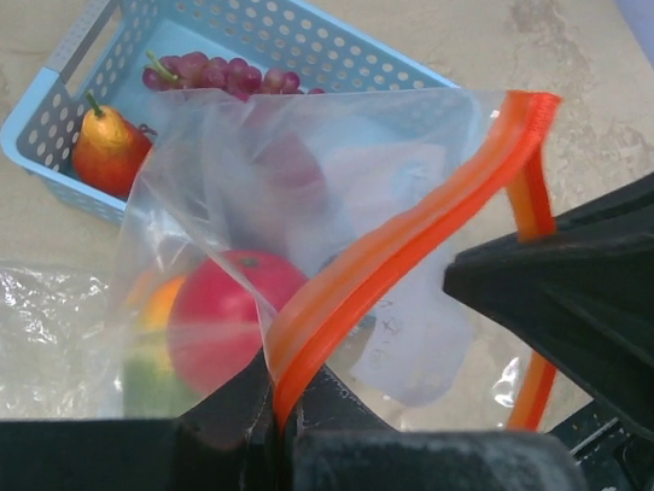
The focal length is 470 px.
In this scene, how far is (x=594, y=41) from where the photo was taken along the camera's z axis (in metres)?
0.59

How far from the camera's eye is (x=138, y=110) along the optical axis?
38.0 centimetres

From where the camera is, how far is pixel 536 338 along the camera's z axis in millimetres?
154

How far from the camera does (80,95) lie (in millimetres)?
326

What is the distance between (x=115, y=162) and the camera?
1.038 feet

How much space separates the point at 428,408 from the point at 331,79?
298 mm

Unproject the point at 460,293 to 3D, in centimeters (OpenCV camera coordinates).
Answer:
(4.8, 1.7, 16.8)

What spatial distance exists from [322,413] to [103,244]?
320 millimetres

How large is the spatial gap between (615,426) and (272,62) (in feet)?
1.55

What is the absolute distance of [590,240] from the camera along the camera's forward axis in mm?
125

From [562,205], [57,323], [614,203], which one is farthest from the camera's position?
[562,205]

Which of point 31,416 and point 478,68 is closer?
point 31,416

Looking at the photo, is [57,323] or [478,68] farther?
[478,68]

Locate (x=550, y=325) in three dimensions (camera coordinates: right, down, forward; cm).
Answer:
(7.1, 2.5, 15.0)

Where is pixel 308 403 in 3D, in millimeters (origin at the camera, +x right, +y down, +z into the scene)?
(-3, 29, 84)

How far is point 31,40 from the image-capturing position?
14.84 inches

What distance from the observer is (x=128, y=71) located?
1.261 ft

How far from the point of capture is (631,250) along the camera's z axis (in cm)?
11.3

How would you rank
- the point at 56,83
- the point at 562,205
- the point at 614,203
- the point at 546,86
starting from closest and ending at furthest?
the point at 614,203 → the point at 56,83 → the point at 562,205 → the point at 546,86

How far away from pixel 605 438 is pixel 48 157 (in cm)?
52.8

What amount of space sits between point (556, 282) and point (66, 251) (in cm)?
33.0

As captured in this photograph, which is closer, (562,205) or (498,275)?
(498,275)

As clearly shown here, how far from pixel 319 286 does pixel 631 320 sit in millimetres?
99
